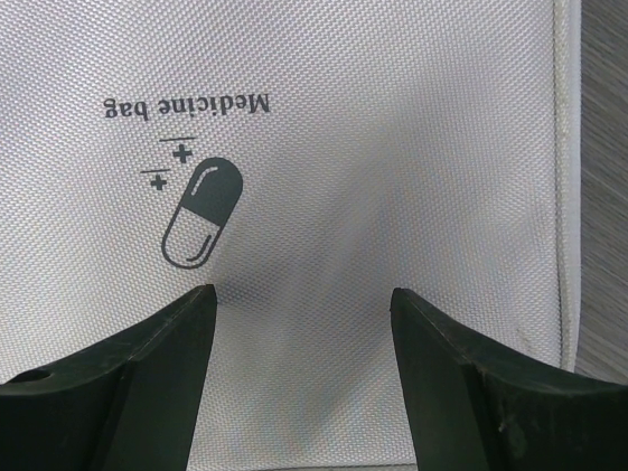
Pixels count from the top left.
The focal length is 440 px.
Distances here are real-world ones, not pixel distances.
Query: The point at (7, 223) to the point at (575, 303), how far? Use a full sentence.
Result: As the crow flies, the point at (7, 223) to the point at (575, 303) is 20.4 centimeters.
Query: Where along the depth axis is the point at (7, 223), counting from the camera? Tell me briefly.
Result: The depth of the point at (7, 223) is 14.5 centimeters.
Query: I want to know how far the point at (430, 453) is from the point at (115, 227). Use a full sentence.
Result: The vector from the point at (430, 453) to the point at (115, 227) has a length of 11.8 centimeters.
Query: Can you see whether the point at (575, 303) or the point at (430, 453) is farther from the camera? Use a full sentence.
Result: In this photo, of the point at (575, 303) and the point at (430, 453), the more distant one is the point at (575, 303).
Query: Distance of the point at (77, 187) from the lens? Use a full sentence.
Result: The distance between the camera and the point at (77, 187) comes out to 14.5 centimeters.
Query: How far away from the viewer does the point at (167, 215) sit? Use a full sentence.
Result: From where the picture was taken, the point at (167, 215) is about 14.9 centimeters away.
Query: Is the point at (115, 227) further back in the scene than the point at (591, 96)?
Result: No
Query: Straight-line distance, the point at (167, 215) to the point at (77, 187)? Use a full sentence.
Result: The Euclidean distance from the point at (167, 215) to the point at (77, 187) measures 3.1 centimeters.
